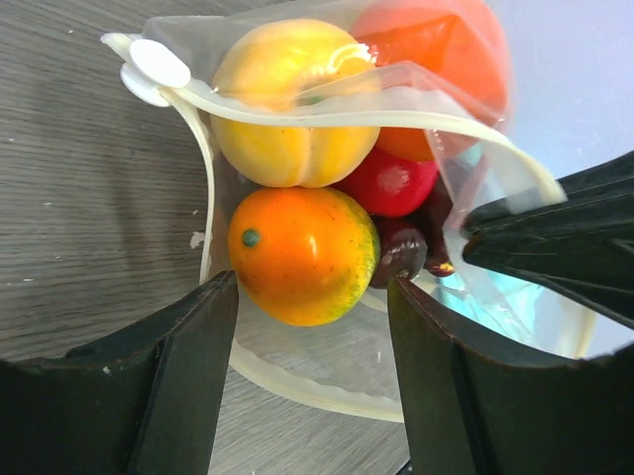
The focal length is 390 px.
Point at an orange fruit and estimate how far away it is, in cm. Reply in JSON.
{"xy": [297, 252], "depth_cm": 13.8}
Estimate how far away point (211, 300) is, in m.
0.115
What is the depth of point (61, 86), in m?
0.144
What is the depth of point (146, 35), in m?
0.172
